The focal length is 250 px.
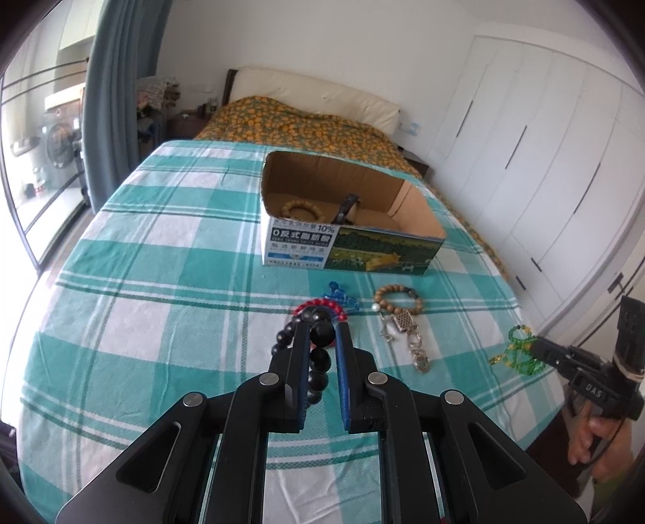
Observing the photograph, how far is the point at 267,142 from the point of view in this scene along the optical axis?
1.549 metres

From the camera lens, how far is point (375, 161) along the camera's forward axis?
1.798m

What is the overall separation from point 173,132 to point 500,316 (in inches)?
102.67

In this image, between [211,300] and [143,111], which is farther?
[143,111]

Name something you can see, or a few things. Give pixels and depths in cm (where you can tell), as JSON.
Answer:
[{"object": "open cardboard box", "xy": [298, 246], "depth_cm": 32.1}, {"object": "black bead bracelet", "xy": [321, 335]}, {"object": "checked cloth", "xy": [161, 315], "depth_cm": 23.7}, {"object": "metal keychain", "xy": [415, 347], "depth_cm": 29.5}, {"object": "tan bead bracelet", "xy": [298, 210]}, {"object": "red bead bracelet", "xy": [338, 310]}]

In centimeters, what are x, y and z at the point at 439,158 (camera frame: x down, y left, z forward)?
(-126.4, -139.2, 247.5)

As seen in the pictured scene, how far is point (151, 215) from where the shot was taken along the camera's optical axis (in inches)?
13.42

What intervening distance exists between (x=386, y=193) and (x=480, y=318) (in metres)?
0.318

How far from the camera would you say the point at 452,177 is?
2.315 m

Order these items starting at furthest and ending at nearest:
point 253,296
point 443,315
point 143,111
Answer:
point 143,111 → point 443,315 → point 253,296

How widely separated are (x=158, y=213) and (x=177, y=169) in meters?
0.186

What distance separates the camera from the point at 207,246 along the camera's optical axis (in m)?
0.332

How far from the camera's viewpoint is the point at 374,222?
0.495 meters

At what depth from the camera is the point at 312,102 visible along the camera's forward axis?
1921 millimetres

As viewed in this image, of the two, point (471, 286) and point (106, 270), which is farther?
point (471, 286)

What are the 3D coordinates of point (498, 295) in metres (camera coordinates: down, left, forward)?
(0.063, -0.394, 0.445)

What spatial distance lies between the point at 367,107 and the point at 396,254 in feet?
7.608

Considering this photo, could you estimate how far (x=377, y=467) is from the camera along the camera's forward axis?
179 millimetres
